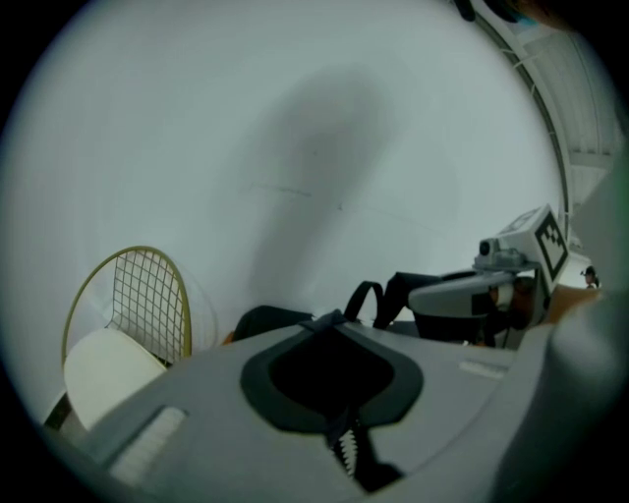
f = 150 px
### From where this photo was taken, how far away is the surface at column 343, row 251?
0.353 meters

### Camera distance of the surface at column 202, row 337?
0.388 meters

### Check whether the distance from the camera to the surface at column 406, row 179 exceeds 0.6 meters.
No

